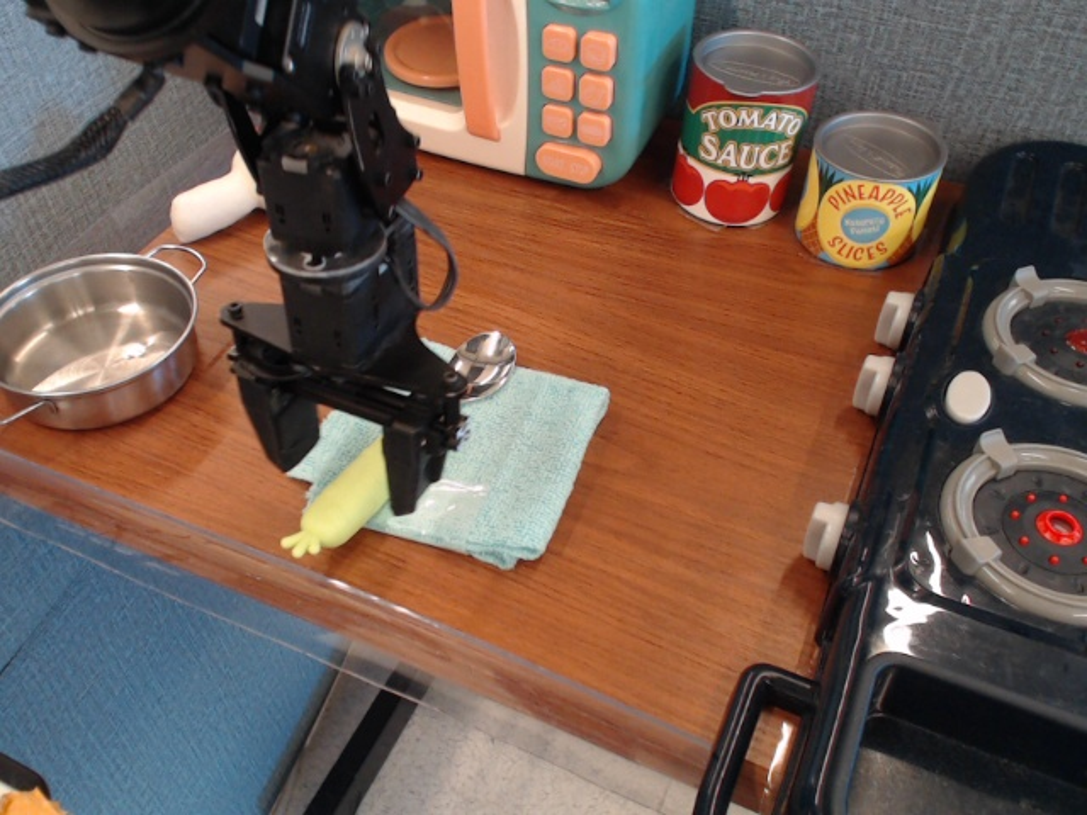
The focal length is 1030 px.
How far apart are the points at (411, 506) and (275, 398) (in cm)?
6.6
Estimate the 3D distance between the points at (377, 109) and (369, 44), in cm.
1.9
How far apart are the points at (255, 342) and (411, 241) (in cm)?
7.4
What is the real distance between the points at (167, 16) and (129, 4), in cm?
0.8
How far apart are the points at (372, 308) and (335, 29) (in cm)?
10.1
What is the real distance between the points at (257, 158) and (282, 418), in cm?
11.8
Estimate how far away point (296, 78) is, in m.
0.272
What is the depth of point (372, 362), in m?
0.365
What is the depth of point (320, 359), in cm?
36.4
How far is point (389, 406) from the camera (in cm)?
37.4
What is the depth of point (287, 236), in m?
0.332
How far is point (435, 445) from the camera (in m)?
0.379
